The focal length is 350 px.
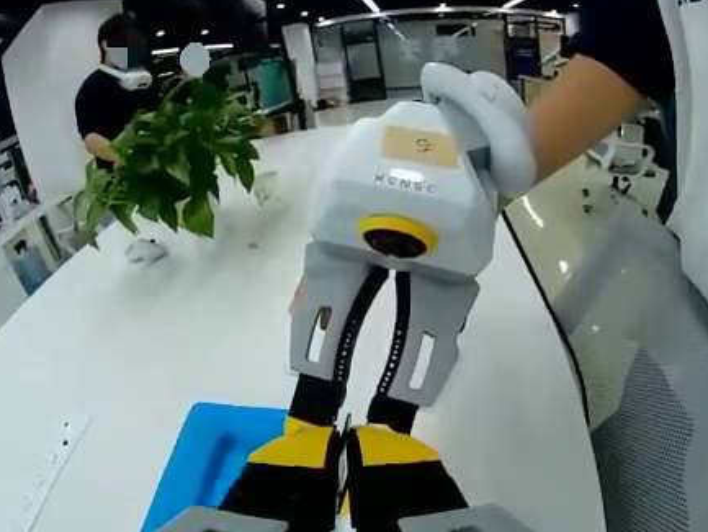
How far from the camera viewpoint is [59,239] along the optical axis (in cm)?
171.5

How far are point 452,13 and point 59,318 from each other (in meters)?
6.771

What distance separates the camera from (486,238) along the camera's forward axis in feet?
0.386

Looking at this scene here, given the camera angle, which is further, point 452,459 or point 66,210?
point 66,210

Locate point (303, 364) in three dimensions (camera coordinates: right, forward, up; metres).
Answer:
(-0.024, 0.156, -0.046)

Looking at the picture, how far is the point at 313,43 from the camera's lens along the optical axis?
18.169ft

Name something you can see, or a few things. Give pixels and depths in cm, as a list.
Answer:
- leafy green potted plant [174, 162]: 46.7 cm

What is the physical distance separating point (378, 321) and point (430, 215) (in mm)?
334

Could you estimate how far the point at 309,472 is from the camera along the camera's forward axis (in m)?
0.079

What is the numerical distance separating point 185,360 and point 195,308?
117mm

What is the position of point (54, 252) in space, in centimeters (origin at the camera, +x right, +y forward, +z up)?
(-285.1, 237.8, 14.1)

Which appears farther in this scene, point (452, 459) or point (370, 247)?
point (452, 459)

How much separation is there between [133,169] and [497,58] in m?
6.557

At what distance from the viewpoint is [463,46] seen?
16.856 ft

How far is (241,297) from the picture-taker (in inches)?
20.29

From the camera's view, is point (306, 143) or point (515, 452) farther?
point (306, 143)

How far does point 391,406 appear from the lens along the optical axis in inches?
5.77

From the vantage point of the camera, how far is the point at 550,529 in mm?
181
